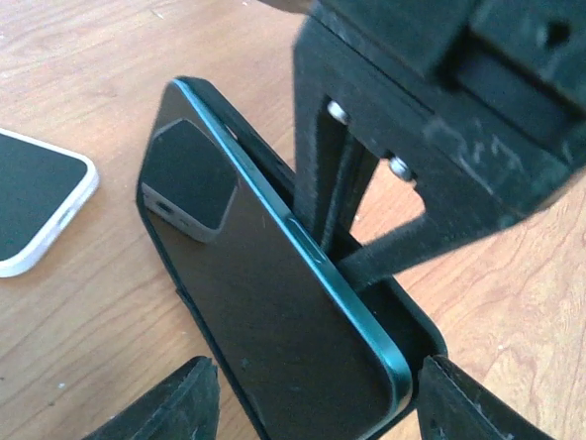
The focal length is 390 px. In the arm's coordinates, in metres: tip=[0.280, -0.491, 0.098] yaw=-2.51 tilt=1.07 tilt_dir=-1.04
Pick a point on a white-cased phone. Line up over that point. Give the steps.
White-cased phone: at (35, 197)
Going straight down, the gripper lands at: (304, 405)
Error right in the image: about -0.134 m
Error up in the image: about 0.104 m
Image right, in the arm's axes = (cos(yaw), sin(yaw)) = (cos(-2.51), sin(-2.51)) = (-0.807, -0.590)
Image up, in the arm's axes = (-sin(yaw), cos(yaw)) = (0.590, -0.807)
Move = error right * image right + error up * image up = -0.134 * (-0.807, -0.590) + 0.104 * (0.590, -0.807) = (0.169, -0.005) m
New position = tip + move = (0.280, -0.491) + (0.169, -0.005) = (0.449, -0.496) m
Length of the move = sqrt(0.169^2 + (-0.005)^2) = 0.169 m
Lined up already (within 0.02 m)? 0.169 >= 0.02, so no
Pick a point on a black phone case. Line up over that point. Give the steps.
Black phone case: at (412, 317)
Going straight down, the gripper lands at: (304, 405)
Error right in the image: about 0.026 m
Error up in the image: about 0.018 m
Image right, in the arm's axes = (cos(yaw), sin(yaw)) = (cos(-2.51), sin(-2.51)) = (-0.807, -0.590)
Image up, in the arm's axes = (-sin(yaw), cos(yaw)) = (0.590, -0.807)
Move = error right * image right + error up * image up = 0.026 * (-0.807, -0.590) + 0.018 * (0.590, -0.807) = (-0.010, -0.030) m
New position = tip + move = (0.280, -0.491) + (-0.010, -0.030) = (0.270, -0.521) m
Length of the move = sqrt((-0.010)^2 + (-0.030)^2) = 0.032 m
Lined up already (within 0.02 m)? 0.032 >= 0.02, so no
